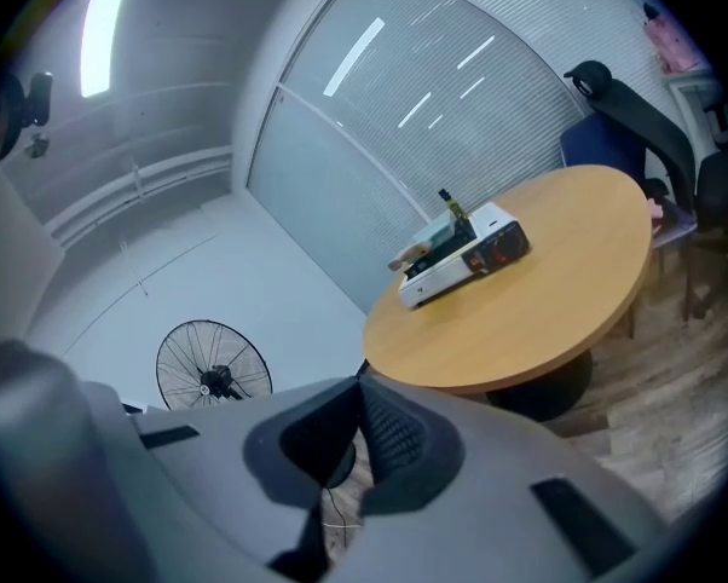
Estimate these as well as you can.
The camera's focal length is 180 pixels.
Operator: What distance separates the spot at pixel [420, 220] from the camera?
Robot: ~107.2 cm.
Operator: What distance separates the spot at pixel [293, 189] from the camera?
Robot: ~135.0 cm.
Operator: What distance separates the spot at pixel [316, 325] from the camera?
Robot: ~160.9 cm.
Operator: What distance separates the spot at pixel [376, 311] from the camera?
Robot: ~77.9 cm.
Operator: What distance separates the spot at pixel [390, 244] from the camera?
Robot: ~127.8 cm.
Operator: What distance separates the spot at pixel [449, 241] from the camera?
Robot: ~41.1 cm.
